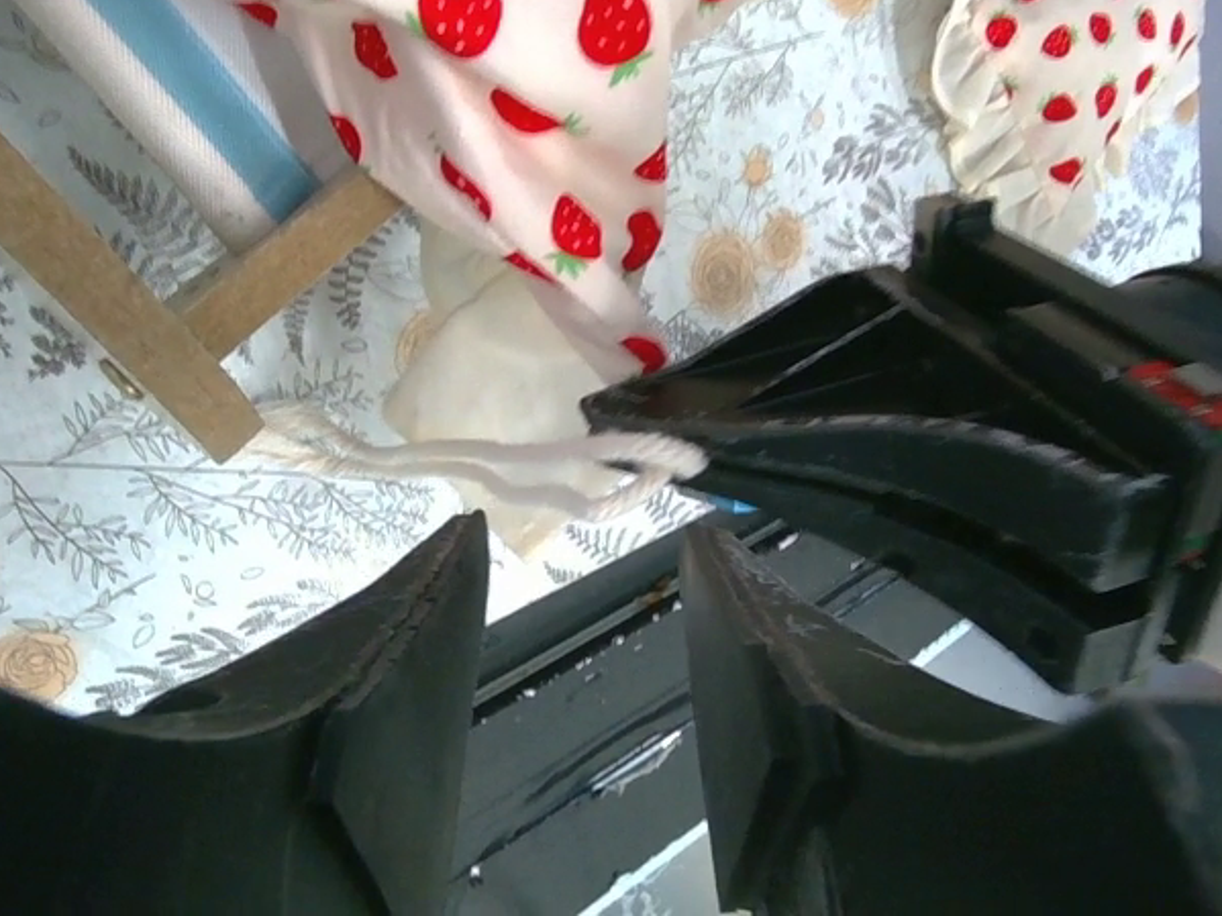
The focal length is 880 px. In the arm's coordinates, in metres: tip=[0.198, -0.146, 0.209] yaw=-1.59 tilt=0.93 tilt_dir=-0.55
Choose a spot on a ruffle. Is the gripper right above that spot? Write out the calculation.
Ruffle: pixel (545, 472)
Spot straight below the gripper: (292, 440)
Error right in the picture: about 0.028 m
Error up in the picture: about 0.003 m
Picture right, in the arm's axes = (cos(yaw), sin(yaw)) = (cos(-1.59), sin(-1.59)) = (-0.019, -1.000)
Picture up, in the arm's axes = (-sin(yaw), cos(yaw)) = (1.000, -0.019)
Move = error right * picture right + error up * picture up = 0.028 * (-0.019, -1.000) + 0.003 * (1.000, -0.019) = (0.002, -0.028) m
Goal = tip + move = (0.198, -0.146) + (0.002, -0.028) = (0.200, -0.174) m
Distance to move = sqrt(0.002^2 + (-0.028)^2) = 0.028 m
Lined up (within 0.02 m)? 0.028 >= 0.02, so no
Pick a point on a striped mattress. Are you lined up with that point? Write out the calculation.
Striped mattress: pixel (168, 82)
Spot straight below the gripper: (292, 440)
Error right in the picture: about -0.048 m
Error up in the picture: about 0.090 m
Picture right, in the arm's axes = (cos(yaw), sin(yaw)) = (cos(-1.59), sin(-1.59)) = (-0.019, -1.000)
Picture up, in the arm's axes = (-sin(yaw), cos(yaw)) = (1.000, -0.019)
Move = error right * picture right + error up * picture up = -0.048 * (-0.019, -1.000) + 0.090 * (1.000, -0.019) = (0.091, 0.046) m
Goal = tip + move = (0.198, -0.146) + (0.091, 0.046) = (0.289, -0.100) m
Distance to move = sqrt(0.091^2 + 0.046^2) = 0.102 m
Lined up (within 0.02 m)? 0.102 >= 0.02, so no
